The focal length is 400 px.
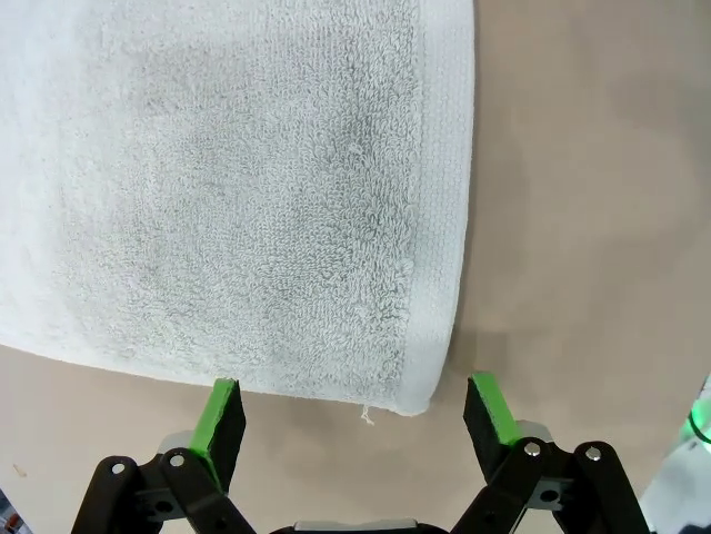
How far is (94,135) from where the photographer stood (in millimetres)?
134

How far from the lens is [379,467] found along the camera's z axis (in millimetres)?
176

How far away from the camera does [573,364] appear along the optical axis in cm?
14.7

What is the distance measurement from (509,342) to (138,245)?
0.154 m

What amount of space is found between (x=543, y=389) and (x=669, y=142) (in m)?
0.113

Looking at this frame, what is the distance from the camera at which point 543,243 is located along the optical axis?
13.2 cm

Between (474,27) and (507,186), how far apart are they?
0.055 metres

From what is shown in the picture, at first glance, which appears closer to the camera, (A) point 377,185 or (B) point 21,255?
(A) point 377,185

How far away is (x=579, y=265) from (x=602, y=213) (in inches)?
0.84

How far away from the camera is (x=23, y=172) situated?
0.143 m

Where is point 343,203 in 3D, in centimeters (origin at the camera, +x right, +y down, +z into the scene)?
(-0.4, -2.4, 13.5)

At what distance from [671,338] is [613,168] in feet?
0.279

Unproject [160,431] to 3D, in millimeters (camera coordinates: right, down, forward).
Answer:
(-103, 83, 186)

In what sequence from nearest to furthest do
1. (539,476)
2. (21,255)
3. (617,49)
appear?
1. (539,476)
2. (617,49)
3. (21,255)

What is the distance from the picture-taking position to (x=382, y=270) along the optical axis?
142mm

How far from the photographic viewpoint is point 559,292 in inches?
5.43

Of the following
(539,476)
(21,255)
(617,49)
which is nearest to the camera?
(539,476)

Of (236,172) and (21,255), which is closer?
(236,172)

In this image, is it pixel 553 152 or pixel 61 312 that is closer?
pixel 553 152

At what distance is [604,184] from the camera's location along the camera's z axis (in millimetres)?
122

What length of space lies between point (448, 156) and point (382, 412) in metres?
0.106

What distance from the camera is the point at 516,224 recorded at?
0.131 m

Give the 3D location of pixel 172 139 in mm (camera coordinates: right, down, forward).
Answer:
(-67, -49, 133)
